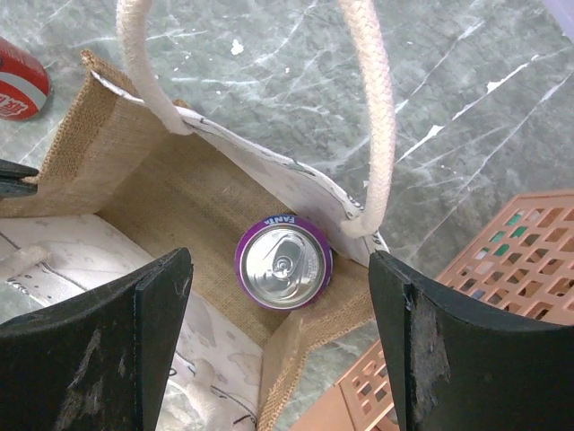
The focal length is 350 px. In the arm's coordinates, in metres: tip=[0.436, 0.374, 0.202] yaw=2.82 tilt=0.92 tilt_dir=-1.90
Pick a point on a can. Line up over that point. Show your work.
Can: at (280, 269)
Going straight down, the gripper lands at: (288, 243)
Gap right in the picture ≈ -0.005 m
Gap up in the picture ≈ -0.015 m
Picture right, in the arm's axes = (cos(yaw), sin(yaw)) = (cos(2.82), sin(2.82)) = (-0.949, 0.316)
Picture up, in the arm's axes = (-sin(yaw), cos(yaw)) = (-0.316, -0.949)
Move = gap right · picture right + gap up · picture up = -0.005 · (-0.949, 0.316) + (-0.015) · (-0.316, -0.949) = (0.009, 0.013) m
Target = tip + move = (0.436, 0.374) + (0.009, 0.013) = (0.445, 0.387) m
Length of the move = √(0.009² + 0.013²) = 0.016 m
Already lined up (within 0.02 m)? 0.016 < 0.02, so yes
